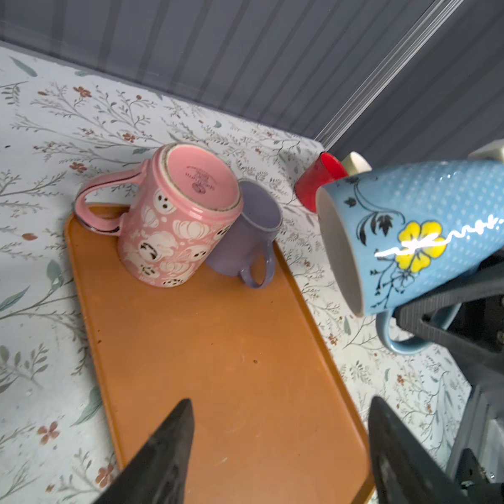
Which side of the pink mug at pixel (x=177, y=219), right or left in the camera view, faces away from the blue dotted mug at pixel (x=422, y=235)?
Answer:
left
Would the lens need a longer focus distance for the blue dotted mug at pixel (x=422, y=235) than for the pink mug at pixel (x=177, y=219)?
Answer:
no
To wedge a folded napkin into the gap between the blue dotted mug at pixel (x=422, y=235) and the pink mug at pixel (x=177, y=219), which side of the blue dotted mug at pixel (x=422, y=235) should it go against, from the camera's view: right or left?
Answer:
left
Does reaching the pink mug at pixel (x=177, y=219) with the camera take a longer move than reaching the blue dotted mug at pixel (x=422, y=235)?
Answer:
yes
